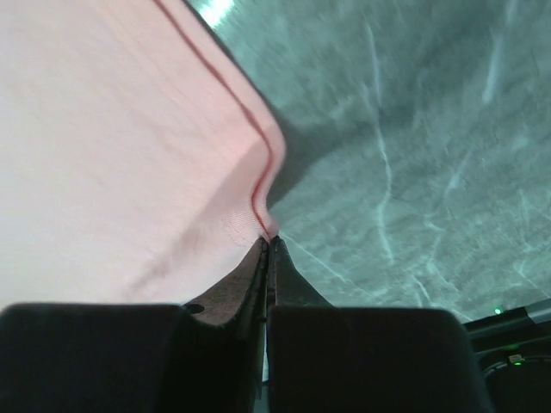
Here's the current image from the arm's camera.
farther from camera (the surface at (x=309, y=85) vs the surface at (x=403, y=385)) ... the surface at (x=309, y=85)
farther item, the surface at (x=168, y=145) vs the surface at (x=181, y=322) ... the surface at (x=168, y=145)
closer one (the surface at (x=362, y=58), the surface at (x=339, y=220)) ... the surface at (x=362, y=58)
